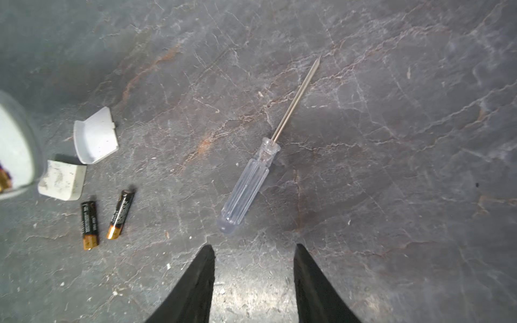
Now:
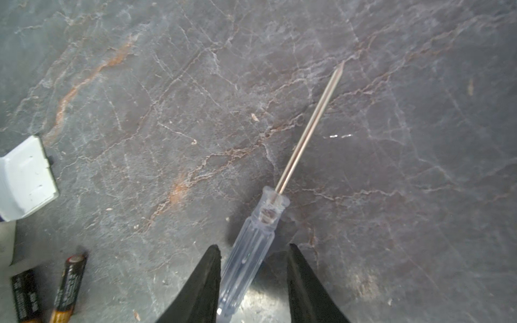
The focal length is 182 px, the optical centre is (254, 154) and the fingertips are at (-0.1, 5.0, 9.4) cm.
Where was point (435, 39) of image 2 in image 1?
[385, 42]
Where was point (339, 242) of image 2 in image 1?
[314, 179]
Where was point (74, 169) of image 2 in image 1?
[132, 130]
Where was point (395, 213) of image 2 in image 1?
[355, 159]
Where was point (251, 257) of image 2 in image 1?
[252, 187]
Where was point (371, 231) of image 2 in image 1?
[337, 172]
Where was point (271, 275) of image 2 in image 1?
[266, 203]
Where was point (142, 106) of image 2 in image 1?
[183, 86]
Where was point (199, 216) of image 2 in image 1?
[217, 162]
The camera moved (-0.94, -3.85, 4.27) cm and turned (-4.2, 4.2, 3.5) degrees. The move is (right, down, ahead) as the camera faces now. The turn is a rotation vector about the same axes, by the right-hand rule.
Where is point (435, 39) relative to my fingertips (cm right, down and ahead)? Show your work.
In image 1: (385, 42)
Lens distortion: small
Corrected for the turn = (385, 42) rotated by (4.2, -4.2, -3.5) degrees = (364, 21)
Shift in x = 364 − 435 = -71 px
Pixels from centre = 364 − 254 = 110 px
Depth = (focal length × move right − pixels from centre × move ahead) ÷ shift = (182 × (-0.94) − 110 × 4.27) ÷ (-71) = (-171.08 − 469.7) ÷ (-71) = -640.78 ÷ (-71) = 9.0 cm
Right of the camera ≈ 9.1 cm
Down from the camera ≈ -5.3 cm
From the fingertips = (right, down, depth) − fingertips = (9.1, -5.3, 9.0) − (-0.1, 5.0, 9.4) = (9.2, -10.3, -0.4) cm
Would the fingertips close on that exact spot? no
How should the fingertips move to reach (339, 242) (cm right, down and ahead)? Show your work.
In image 1: (314, 179)
Lens distortion: small
Corrected for the turn = (314, 179) rotated by (4.2, -4.2, -3.5) degrees = (300, 162)
Shift in y = 162 − 242 = -80 px
Pixels from centre = 162 − 154 = 8 px
Depth = (focal length × move down − pixels from centre × move ahead) ÷ shift = (182 × (-3.85) − 8 × 4.27) ÷ (-80) = (-700.7 − 34.16) ÷ (-80) = -734.86 ÷ (-80) = 9.2 cm
Right of the camera ≈ 4.3 cm
Down from the camera ≈ 4.2 cm
From the fingertips = (right, down, depth) − fingertips = (4.3, 4.2, 9.2) − (-0.1, 5.0, 9.4) = (4.4, -0.8, -0.2) cm
Would the fingertips close on that exact spot? maybe
